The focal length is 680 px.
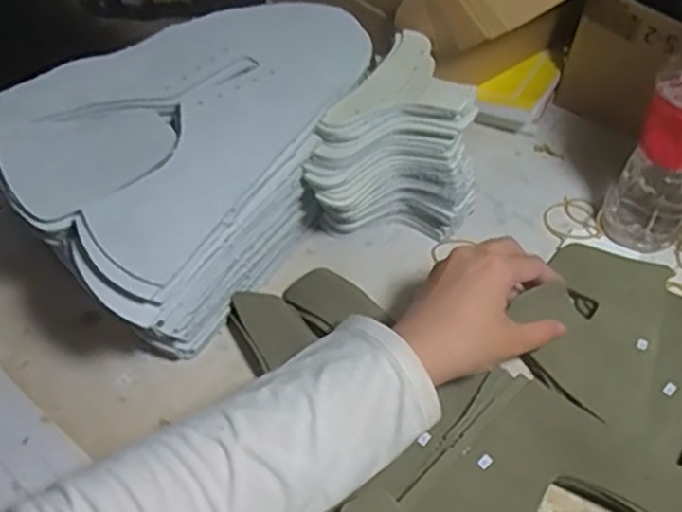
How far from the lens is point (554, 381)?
0.42 m

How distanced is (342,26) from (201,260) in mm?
231

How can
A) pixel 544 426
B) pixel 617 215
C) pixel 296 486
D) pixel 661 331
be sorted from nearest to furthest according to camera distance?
pixel 296 486
pixel 544 426
pixel 661 331
pixel 617 215

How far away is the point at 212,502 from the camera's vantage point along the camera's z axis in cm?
33.0

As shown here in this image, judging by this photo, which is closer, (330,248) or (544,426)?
(544,426)

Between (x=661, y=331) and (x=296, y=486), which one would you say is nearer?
(x=296, y=486)

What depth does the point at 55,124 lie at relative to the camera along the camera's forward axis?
1.421ft

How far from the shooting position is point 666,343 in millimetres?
434

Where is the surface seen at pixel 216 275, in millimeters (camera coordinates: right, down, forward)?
(-76, 12, 417)

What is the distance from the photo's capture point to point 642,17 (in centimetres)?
52.3

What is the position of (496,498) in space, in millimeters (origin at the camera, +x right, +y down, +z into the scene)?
(85, 132, 370)

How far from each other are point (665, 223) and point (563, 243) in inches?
2.91

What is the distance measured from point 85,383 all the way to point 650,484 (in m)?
0.34

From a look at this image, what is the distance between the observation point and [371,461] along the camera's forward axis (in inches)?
14.40

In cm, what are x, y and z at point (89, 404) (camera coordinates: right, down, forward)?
(-15.7, 9.3, 43.1)

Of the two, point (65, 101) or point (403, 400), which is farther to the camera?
point (65, 101)

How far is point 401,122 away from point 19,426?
1.003ft

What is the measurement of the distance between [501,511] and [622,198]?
0.26 meters

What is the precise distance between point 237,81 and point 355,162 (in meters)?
0.10

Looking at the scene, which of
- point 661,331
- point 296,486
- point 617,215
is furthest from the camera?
point 617,215

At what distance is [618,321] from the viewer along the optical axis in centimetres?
45.1

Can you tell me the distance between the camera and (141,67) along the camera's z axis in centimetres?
48.0

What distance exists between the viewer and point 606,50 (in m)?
0.56
